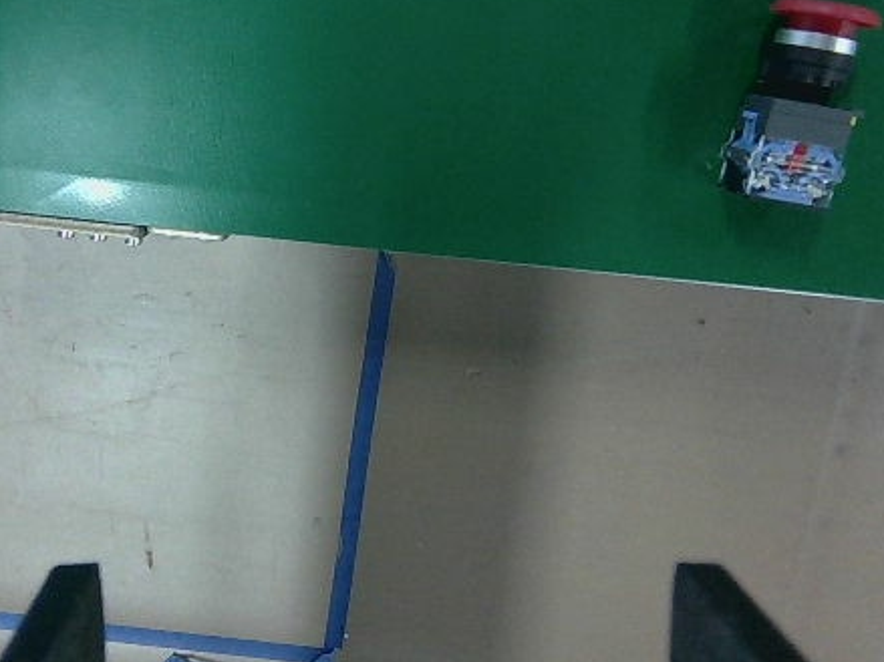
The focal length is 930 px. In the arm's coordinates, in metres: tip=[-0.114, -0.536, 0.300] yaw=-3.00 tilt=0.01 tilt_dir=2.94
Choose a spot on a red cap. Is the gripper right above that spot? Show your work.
Red cap: at (826, 17)
Going straight down, the gripper lands at: (347, 291)
Offset right in the image ≈ 0.185 m
Offset up in the image ≈ 0.119 m
Image right, in the arm's axes = (cos(yaw), sin(yaw)) = (cos(-3.00), sin(-3.00)) = (-0.990, -0.141)
Image up, in the arm's axes = (-sin(yaw), cos(yaw)) = (0.141, -0.990)
Move = offset right × image right + offset up × image up = 0.185 × (-0.990, -0.141) + 0.119 × (0.141, -0.990) = (-0.166, -0.144) m
Target = tip + move = (-0.114, -0.536) + (-0.166, -0.144) = (-0.280, -0.680) m
Length of the move = √((-0.166)² + (-0.144)²) = 0.220 m
Lined up (within 0.02 m)? 0.220 ≥ 0.02, so no
